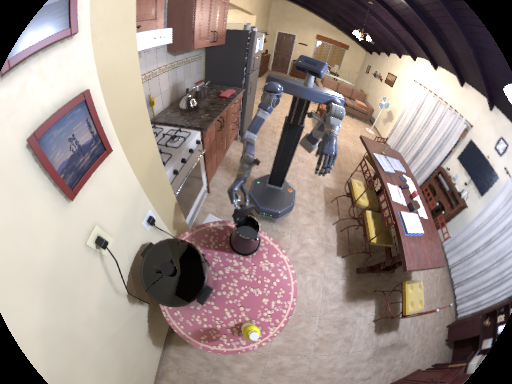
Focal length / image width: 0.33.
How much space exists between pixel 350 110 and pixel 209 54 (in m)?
4.276

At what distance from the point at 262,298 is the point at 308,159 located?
7.553 feet

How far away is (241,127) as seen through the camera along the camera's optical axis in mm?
2512

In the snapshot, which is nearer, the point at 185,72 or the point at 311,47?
the point at 185,72

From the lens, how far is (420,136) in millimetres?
2416

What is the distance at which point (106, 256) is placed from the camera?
1.298 feet

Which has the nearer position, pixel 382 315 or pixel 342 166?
pixel 382 315

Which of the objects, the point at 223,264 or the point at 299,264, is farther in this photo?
the point at 299,264

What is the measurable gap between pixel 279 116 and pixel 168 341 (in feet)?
13.373

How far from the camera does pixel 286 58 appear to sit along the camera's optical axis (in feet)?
19.514

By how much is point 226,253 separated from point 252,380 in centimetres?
130.6

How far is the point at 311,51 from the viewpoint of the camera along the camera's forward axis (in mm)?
5463

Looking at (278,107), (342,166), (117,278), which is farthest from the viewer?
(278,107)

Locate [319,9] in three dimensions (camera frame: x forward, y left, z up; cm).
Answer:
(306.2, -214.9, 617.7)

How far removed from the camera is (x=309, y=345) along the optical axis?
107.6 centimetres

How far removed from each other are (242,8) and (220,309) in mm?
5248

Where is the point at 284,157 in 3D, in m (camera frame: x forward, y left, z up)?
(1.505, -0.258, 0.312)

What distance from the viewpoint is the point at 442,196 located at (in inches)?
66.50

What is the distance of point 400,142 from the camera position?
3055mm

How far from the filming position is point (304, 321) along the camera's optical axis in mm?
1234

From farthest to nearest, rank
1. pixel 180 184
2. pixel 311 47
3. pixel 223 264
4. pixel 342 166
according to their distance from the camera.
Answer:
pixel 311 47, pixel 342 166, pixel 180 184, pixel 223 264

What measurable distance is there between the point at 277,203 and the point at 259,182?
31.8 cm

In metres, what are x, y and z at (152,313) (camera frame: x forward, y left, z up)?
(0.738, 0.650, -0.763)
